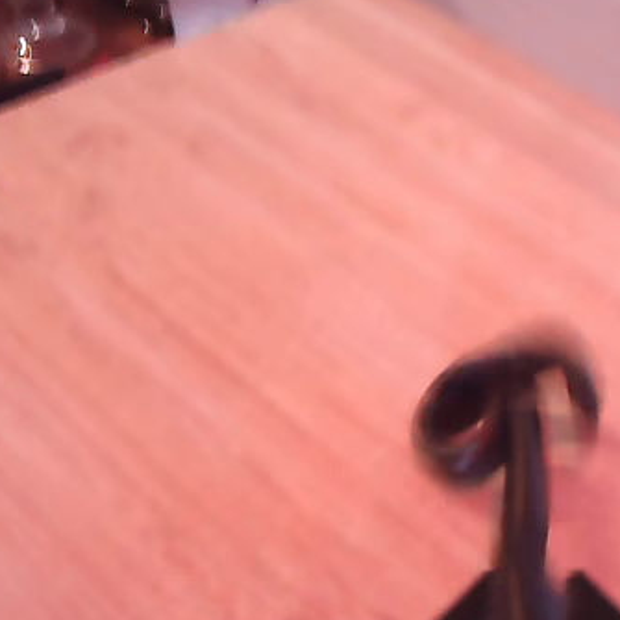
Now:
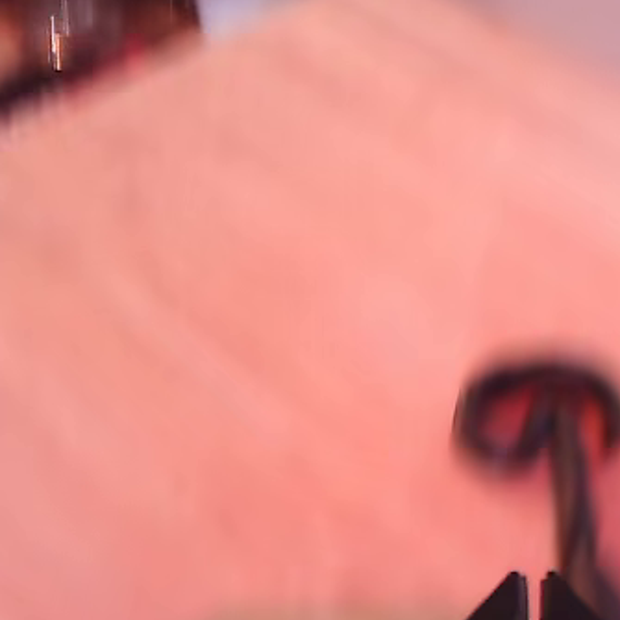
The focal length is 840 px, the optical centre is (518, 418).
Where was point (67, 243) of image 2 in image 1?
[18, 227]
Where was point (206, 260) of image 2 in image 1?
[166, 251]
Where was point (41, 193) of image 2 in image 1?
out of view
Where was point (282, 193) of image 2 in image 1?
[250, 189]
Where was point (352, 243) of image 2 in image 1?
[322, 242]
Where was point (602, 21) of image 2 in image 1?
[581, 54]
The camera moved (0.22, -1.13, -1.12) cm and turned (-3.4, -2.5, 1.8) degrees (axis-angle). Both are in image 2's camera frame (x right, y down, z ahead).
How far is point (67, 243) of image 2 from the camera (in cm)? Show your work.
In image 1: (18, 227)
Lens distortion: small
Without the rotation = (18, 227) rotated by (3.4, 2.5, -1.8) degrees = (53, 194)
Shift in y = 194 - 243 = -49 px
Pixels from centre = 194 - 418 = -224 px
Depth = (focal length * move down - pixels from centre * move ahead) / shift = (840 * (-1.13) - (-224) * (-1.12)) / (-49) = (-949.2 - 250.88) / (-49) = -1200.08 / (-49) = 24.5 cm
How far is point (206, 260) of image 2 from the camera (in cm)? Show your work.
In image 1: (166, 251)
Lens distortion: small
Without the rotation = (166, 251) rotated by (3.4, 2.5, -1.8) degrees = (198, 212)
Shift in y = 212 - 260 = -48 px
Pixels from centre = 212 - 418 = -206 px
Depth = (focal length * move down - pixels from centre * move ahead) / shift = (840 * (-1.13) - (-206) * (-1.12)) / (-48) = (-949.2 - 230.72) / (-48) = -1179.92 / (-48) = 24.6 cm
